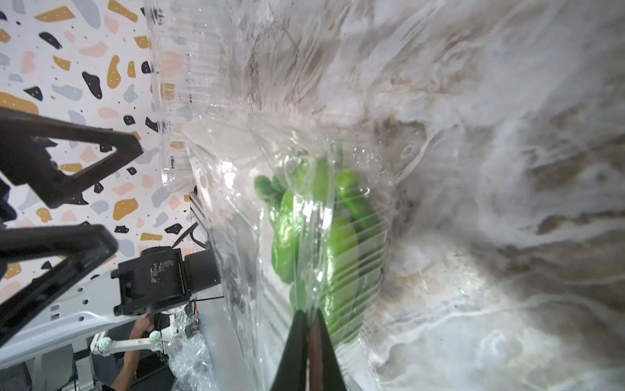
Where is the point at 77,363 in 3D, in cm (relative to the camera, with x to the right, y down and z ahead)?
(-69.1, 45.8, 64.7)

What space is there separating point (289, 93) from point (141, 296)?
12.83 inches

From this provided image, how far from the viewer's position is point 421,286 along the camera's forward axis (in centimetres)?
13.4

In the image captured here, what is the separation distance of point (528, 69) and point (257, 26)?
253 mm

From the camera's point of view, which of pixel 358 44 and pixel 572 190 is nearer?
pixel 572 190

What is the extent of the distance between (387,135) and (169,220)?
679 mm

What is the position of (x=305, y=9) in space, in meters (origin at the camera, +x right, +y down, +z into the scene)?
(-0.006, -0.145, 0.186)

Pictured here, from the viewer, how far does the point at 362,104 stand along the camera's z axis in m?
0.15

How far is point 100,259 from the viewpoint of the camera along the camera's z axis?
0.10 meters

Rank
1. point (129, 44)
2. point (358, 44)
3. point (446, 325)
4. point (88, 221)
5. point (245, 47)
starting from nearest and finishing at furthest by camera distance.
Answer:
point (446, 325)
point (358, 44)
point (245, 47)
point (129, 44)
point (88, 221)

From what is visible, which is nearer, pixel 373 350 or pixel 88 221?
pixel 373 350

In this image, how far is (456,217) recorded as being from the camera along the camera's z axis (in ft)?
0.38

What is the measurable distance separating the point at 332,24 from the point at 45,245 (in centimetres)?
19.5

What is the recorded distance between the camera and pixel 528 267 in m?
0.10

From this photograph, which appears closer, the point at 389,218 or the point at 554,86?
the point at 554,86

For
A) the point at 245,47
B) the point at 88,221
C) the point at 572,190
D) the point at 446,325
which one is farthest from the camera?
the point at 88,221

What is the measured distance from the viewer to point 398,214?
0.14m

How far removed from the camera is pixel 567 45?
0.08 meters

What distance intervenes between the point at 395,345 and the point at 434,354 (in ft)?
0.09

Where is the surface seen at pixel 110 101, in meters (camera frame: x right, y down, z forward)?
(-0.459, -0.199, 0.497)

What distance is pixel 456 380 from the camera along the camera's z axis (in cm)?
12.4

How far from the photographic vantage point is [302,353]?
0.07 meters
